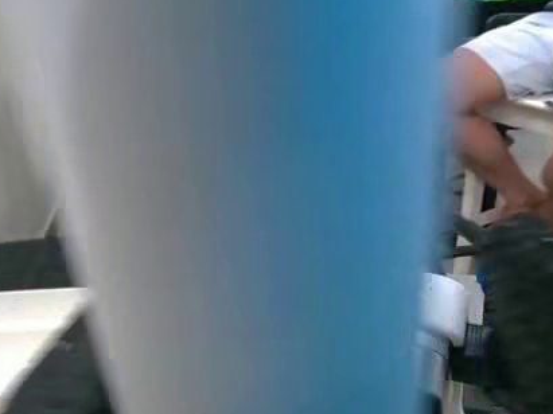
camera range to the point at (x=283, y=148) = 52 millimeters
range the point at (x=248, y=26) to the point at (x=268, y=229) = 19 millimeters
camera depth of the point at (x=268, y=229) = 55 millimeters
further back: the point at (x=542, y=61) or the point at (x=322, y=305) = the point at (x=542, y=61)
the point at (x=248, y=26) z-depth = 49 millimeters
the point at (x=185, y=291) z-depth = 59 millimeters
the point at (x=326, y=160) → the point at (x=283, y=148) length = 4 millimeters
